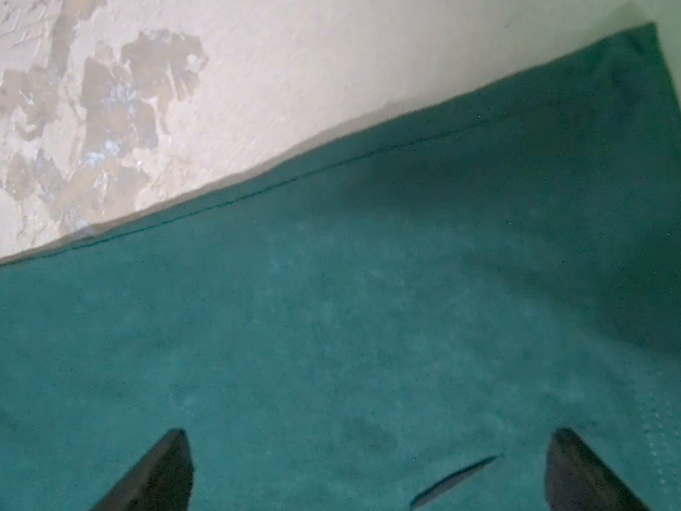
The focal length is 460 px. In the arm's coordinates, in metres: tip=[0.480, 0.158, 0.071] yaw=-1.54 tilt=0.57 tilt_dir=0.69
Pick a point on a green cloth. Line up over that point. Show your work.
Green cloth: at (467, 283)
Spot straight below the gripper: (420, 382)
Gap right in the picture ≈ 0.015 m
Gap up in the picture ≈ 0.030 m
Picture right, in the arm's axes = (cos(yaw), sin(yaw)) = (cos(-1.54), sin(-1.54)) = (0.031, -1.000)
Picture up, in the arm's axes = (-sin(yaw), cos(yaw)) = (1.000, 0.031)
Move = gap right × picture right + gap up × picture up = 0.015 × (0.031, -1.000) + 0.030 × (1.000, 0.031) = (0.030, -0.014) m
Target = tip + move = (0.480, 0.158) + (0.030, -0.014) = (0.510, 0.144) m
Distance to move = √(0.030² + (-0.014)²) = 0.033 m
Lined up to begin with (within 0.02 m)? 0.033 ≥ 0.02, so no
